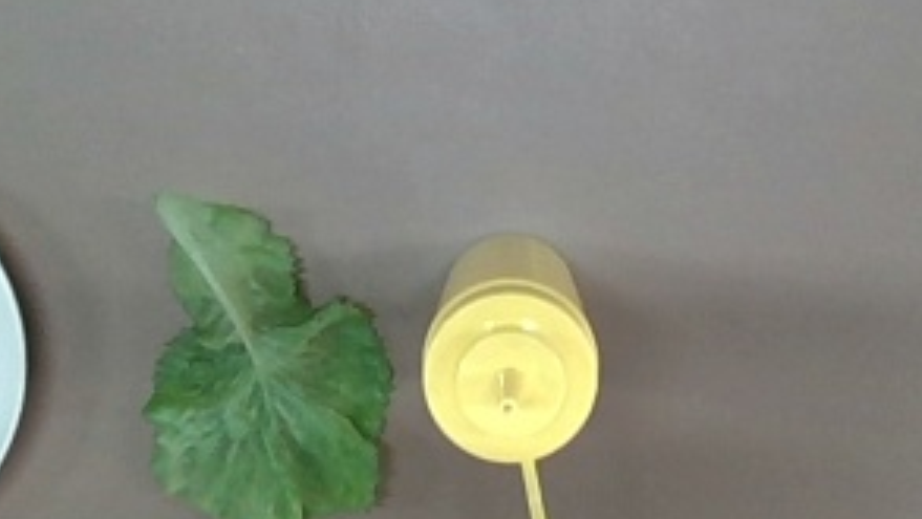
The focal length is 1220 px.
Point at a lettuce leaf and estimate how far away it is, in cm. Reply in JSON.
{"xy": [269, 404], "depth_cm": 57.2}
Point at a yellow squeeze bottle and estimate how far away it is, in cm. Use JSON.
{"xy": [514, 363], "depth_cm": 41.1}
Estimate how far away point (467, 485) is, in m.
0.592
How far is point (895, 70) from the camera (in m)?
0.578
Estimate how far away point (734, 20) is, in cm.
57.7
